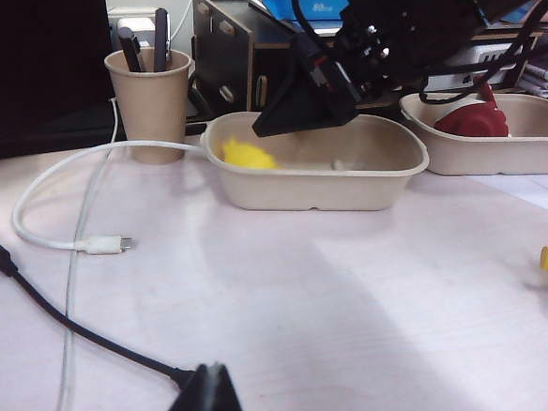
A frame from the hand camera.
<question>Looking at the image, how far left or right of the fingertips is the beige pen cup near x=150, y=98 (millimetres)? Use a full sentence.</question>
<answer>Taken left-right from the claw, the beige pen cup near x=150, y=98 is located 83 mm left.</answer>
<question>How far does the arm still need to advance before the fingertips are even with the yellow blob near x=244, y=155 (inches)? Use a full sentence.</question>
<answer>The yellow blob near x=244, y=155 lies ahead of the gripper tips, along the gripper axis, by 11.8 in.</answer>
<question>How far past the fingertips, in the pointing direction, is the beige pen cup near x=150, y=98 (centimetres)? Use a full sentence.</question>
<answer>In the gripper's forward direction, the gap from the tips to the beige pen cup near x=150, y=98 measures 29.8 cm.</answer>
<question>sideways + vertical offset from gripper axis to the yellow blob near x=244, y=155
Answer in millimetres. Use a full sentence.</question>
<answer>The in-plane displacement from the gripper axis to the yellow blob near x=244, y=155 amounts to 4 mm left and 67 mm down.</answer>
